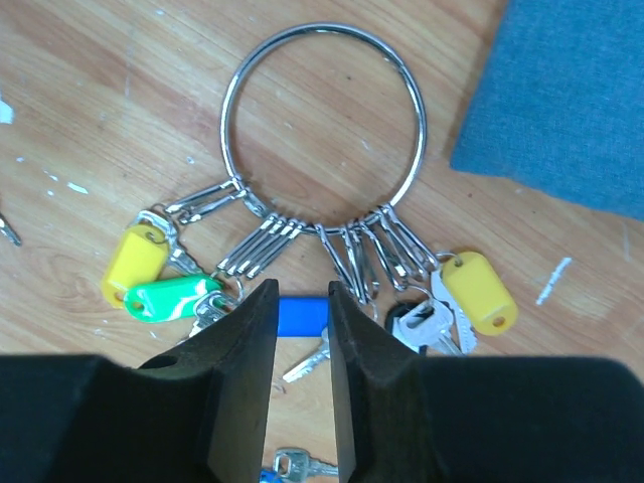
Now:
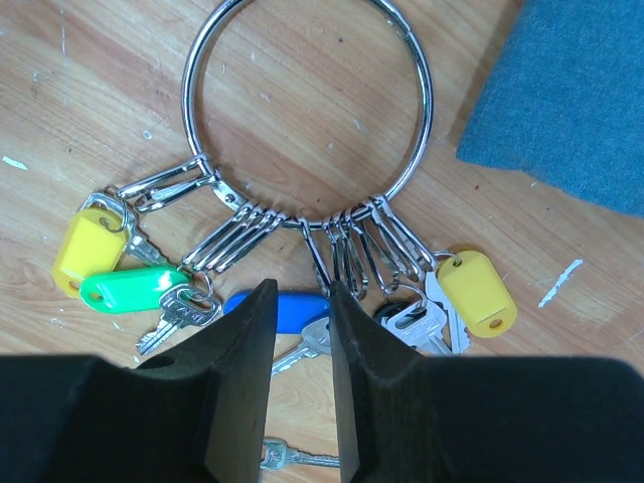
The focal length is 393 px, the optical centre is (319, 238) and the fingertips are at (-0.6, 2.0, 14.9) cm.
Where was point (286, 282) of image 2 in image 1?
[306, 288]
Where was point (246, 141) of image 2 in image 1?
[272, 162]
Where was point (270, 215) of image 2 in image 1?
[292, 223]
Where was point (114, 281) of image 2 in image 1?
[154, 290]
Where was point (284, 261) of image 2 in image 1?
[305, 268]
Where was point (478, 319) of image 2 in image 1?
[482, 317]
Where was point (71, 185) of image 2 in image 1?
[123, 205]
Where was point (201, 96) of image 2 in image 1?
[236, 126]
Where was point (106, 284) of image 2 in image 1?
[147, 293]
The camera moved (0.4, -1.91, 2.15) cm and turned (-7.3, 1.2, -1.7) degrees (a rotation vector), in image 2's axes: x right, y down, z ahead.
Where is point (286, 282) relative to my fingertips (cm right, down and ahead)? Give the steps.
In image 1: (306, 288)
Lens distortion: small
Corrected for the turn = (306, 288) rotated by (7.3, -1.2, 1.7) degrees = (297, 237)
Parallax in y = 237 - 282 = -45 px
Pixels from centre = 237 - 238 = -1 px
Depth = (focal length * move down - pixels from centre * move ahead) / parallax = (393 * (-1.91) - (-1) * 2.15) / (-45) = (-750.63 - (-2.15)) / (-45) = -748.48 / (-45) = 16.6 cm
Right of the camera = (x - centre x) * depth / focal length = (286 - 319) * 16.6 / 393 = -1.4 cm
Down from the camera = (y - centre y) * depth / focal length = (282 - 238) * 16.6 / 393 = 1.9 cm
Offset = (right, down, depth) - fingertips = (-1.4, 1.9, 16.6) - (-0.6, 2.0, 14.9) = (-0.8, -0.1, 1.7) cm
Between the fingers? maybe
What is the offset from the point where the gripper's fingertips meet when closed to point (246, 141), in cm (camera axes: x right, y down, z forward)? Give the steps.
In image 1: (272, 162)
Lens distortion: small
Corrected for the turn = (272, 162) rotated by (7.3, -1.2, 1.7) degrees = (265, 107)
Parallax in y = 107 - 141 = -34 px
Pixels from centre = 107 - 238 = -131 px
Depth = (focal length * move down - pixels from centre * move ahead) / parallax = (393 * (-1.91) - (-131) * 2.15) / (-34) = (-750.63 - (-281.65)) / (-34) = -468.98 / (-34) = 13.8 cm
Right of the camera = (x - centre x) * depth / focal length = (246 - 319) * 13.8 / 393 = -2.6 cm
Down from the camera = (y - centre y) * depth / focal length = (141 - 238) * 13.8 / 393 = -3.4 cm
Offset = (right, down, depth) - fingertips = (-2.6, -3.4, 13.8) - (-0.6, 2.0, 14.9) = (-2.0, -5.4, -1.1) cm
Between the fingers? no
